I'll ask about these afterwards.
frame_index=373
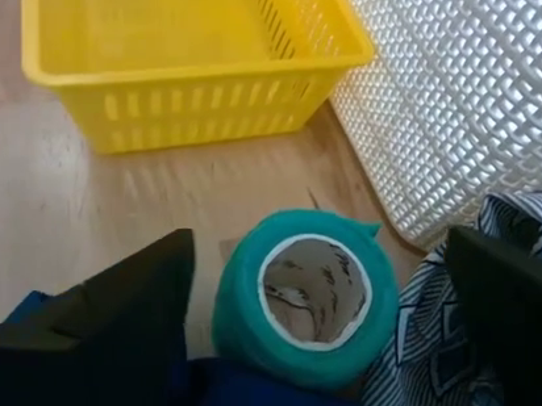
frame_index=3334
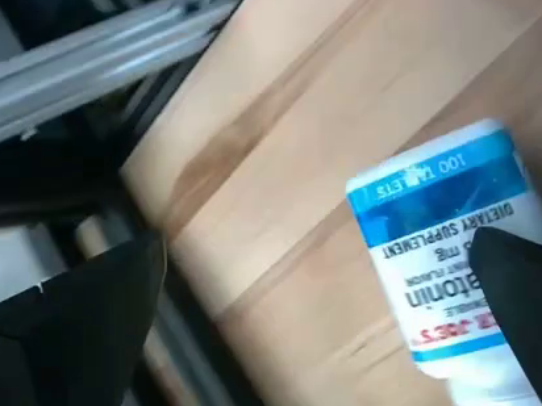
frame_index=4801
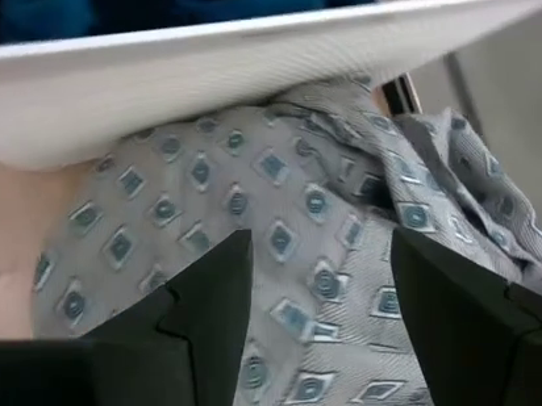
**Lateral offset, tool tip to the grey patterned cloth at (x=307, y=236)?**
3 millimeters to the left

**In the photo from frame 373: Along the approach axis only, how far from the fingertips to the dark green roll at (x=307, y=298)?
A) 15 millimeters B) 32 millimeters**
B

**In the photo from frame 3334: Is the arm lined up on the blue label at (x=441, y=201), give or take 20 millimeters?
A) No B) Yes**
A

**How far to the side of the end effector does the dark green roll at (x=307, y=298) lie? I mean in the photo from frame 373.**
4 millimeters to the left

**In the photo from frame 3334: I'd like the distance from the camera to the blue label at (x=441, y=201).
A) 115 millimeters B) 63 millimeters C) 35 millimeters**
A

